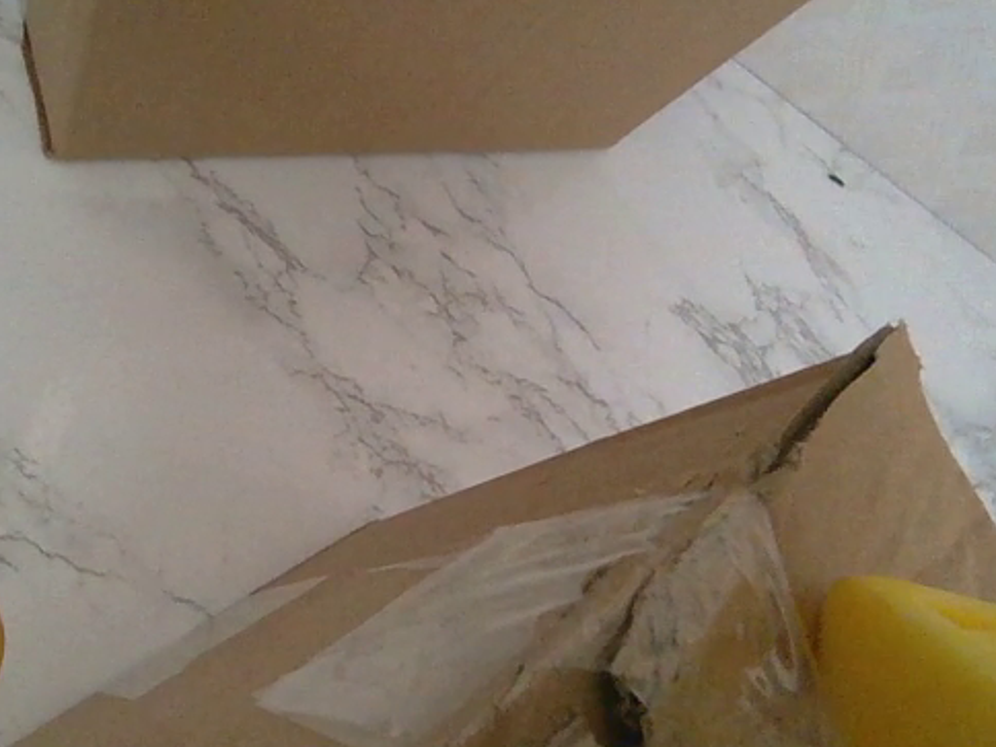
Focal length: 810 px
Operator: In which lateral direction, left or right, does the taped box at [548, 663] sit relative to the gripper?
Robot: Should be right.
